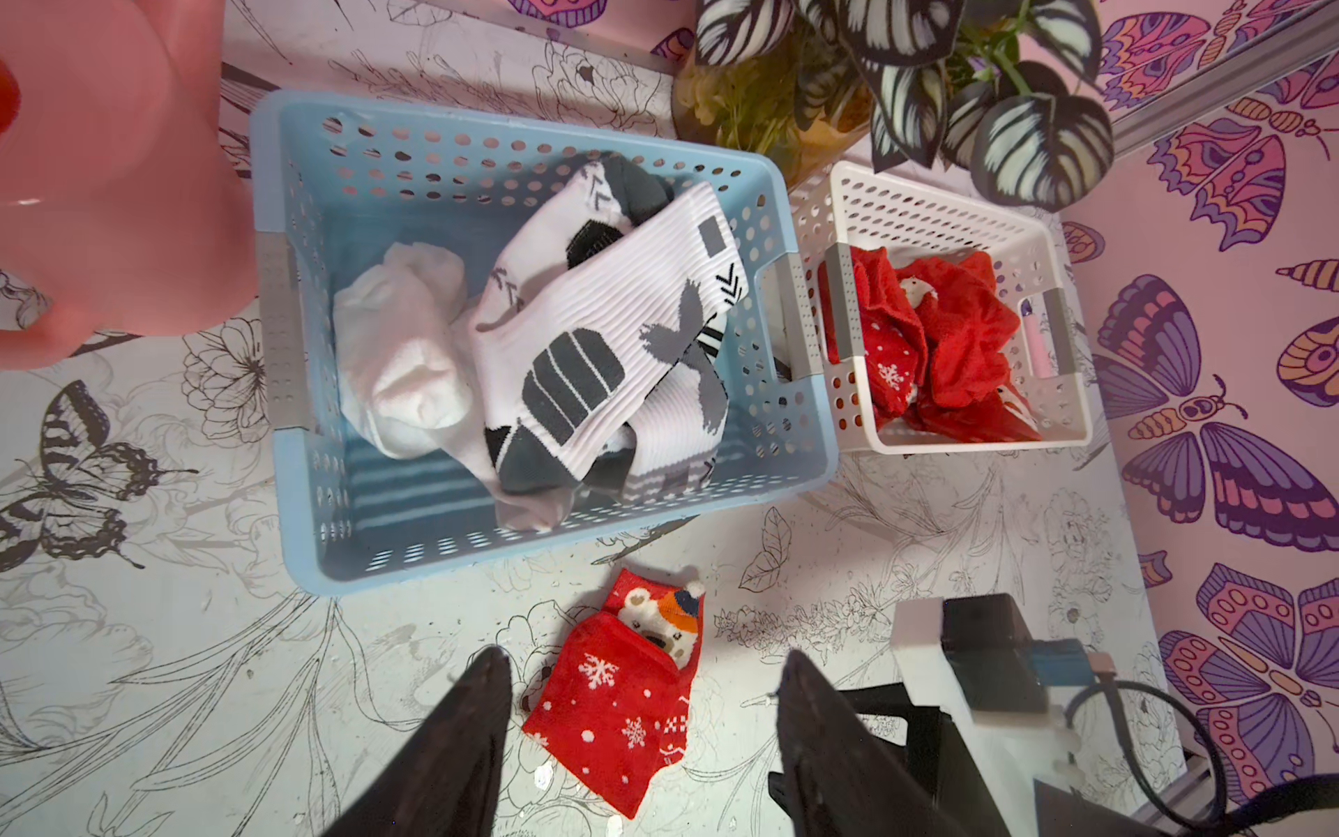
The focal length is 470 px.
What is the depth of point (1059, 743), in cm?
18.0
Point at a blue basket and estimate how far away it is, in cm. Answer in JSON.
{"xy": [369, 176], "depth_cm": 26.1}
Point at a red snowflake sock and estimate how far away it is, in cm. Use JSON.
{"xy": [607, 719], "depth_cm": 27.9}
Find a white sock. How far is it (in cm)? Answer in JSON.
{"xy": [574, 361], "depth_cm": 24.8}
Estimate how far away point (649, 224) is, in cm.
27.4
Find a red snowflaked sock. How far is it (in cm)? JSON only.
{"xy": [969, 323], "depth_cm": 39.5}
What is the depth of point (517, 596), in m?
0.294
